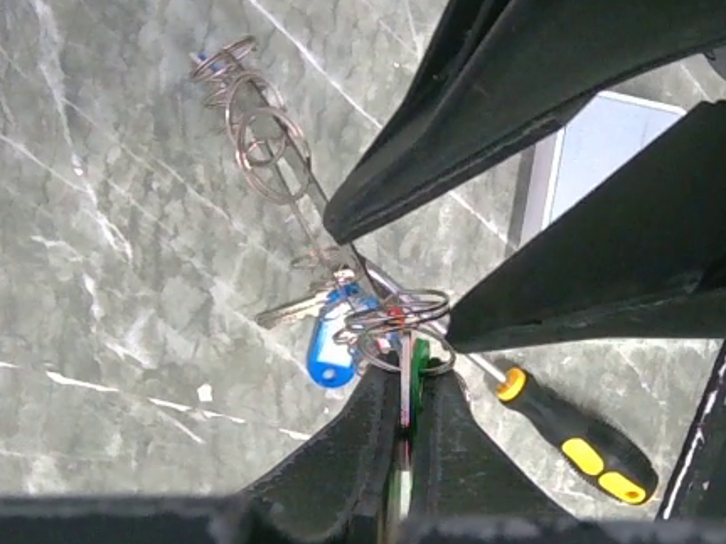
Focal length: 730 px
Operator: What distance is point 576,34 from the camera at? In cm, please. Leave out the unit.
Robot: 8.5
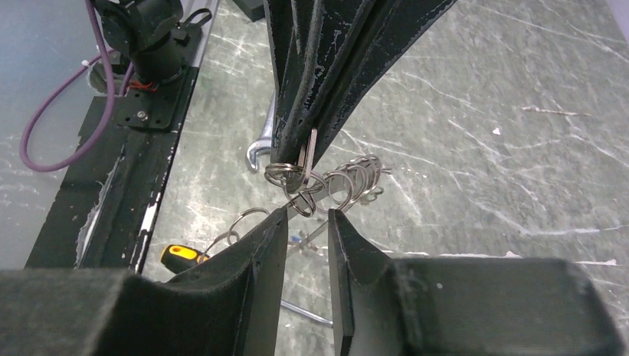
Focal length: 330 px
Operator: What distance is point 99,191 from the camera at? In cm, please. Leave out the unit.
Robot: 39.6
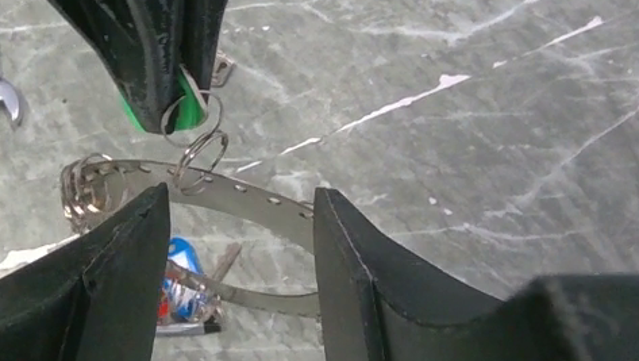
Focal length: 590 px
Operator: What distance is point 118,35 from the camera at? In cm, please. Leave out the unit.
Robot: 14.5
